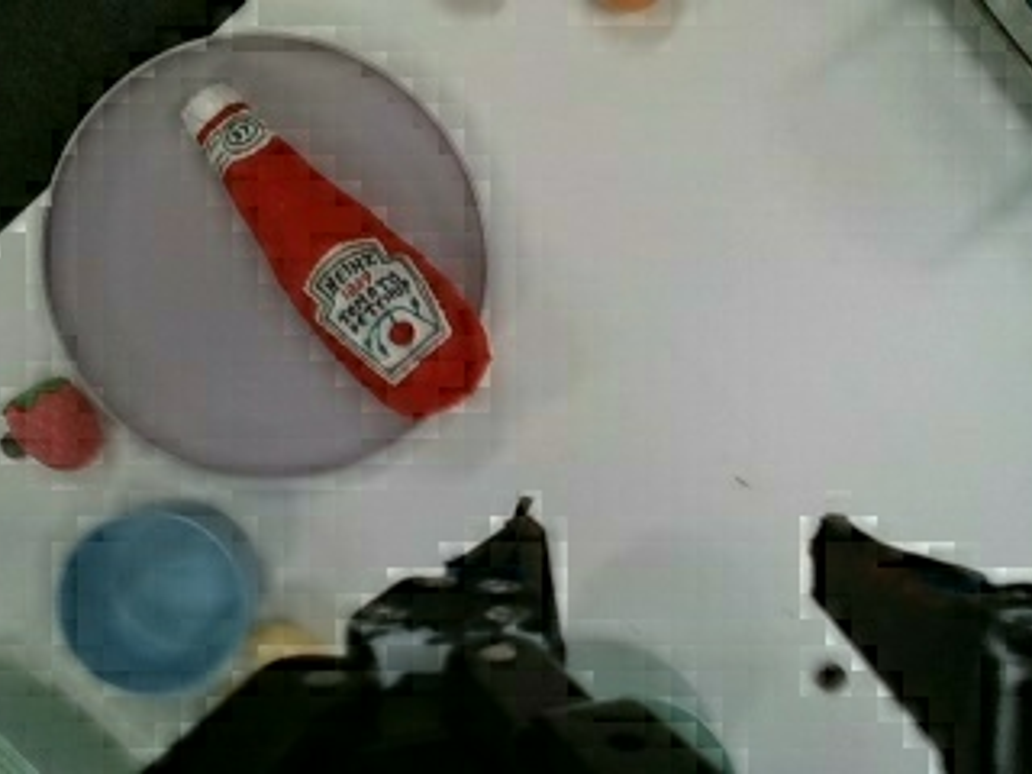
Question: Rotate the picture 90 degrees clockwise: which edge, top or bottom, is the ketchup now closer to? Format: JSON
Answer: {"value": "top"}

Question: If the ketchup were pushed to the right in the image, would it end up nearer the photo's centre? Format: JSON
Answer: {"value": "yes"}

